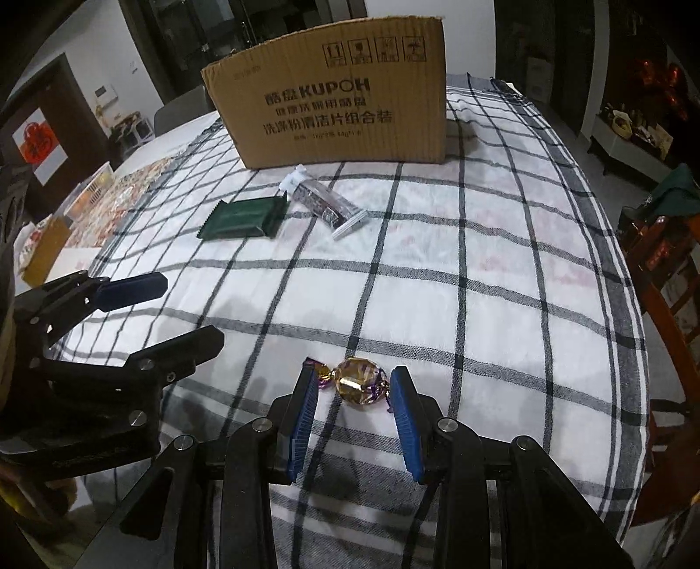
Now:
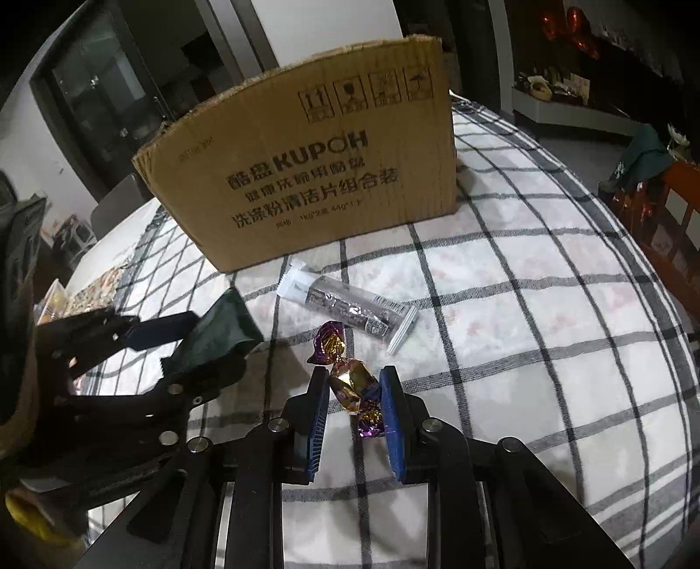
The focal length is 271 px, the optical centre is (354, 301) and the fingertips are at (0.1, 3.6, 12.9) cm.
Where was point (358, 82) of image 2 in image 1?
[366, 43]
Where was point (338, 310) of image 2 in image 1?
[310, 200]
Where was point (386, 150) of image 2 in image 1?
[384, 96]
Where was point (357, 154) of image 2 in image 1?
[360, 95]
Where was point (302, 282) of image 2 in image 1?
[296, 179]
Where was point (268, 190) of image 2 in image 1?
[292, 110]
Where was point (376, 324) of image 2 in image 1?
[329, 212]
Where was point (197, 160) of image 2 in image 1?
[246, 80]
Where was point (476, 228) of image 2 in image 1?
[454, 178]
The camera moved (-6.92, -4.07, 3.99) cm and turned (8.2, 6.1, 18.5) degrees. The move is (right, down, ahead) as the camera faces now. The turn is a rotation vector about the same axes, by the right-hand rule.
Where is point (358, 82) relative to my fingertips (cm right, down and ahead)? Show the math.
Same point in image 1: (366, 43)
Lens distortion: too large to triangulate
Estimated depth: about 12.1 cm
Right of the camera: about 0.3 cm
Down from the camera: about -12.9 cm
Offset = (right, down, depth) - fingertips = (0.3, -12.9, 12.1) - (0.1, 3.6, 12.9) = (0.2, -16.5, -0.8) cm
Between the fingers? no
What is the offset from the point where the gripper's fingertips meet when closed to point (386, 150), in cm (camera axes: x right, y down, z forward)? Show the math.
Same point in image 1: (384, 96)
Lens distortion: too large to triangulate
Estimated depth: about 16.2 cm
Right of the camera: about 2.2 cm
Down from the camera: about -10.2 cm
Offset = (right, down, depth) - fingertips = (2.2, -10.2, 16.2) - (0.1, 3.6, 12.9) = (2.1, -13.8, 3.3) cm
Between the fingers? no
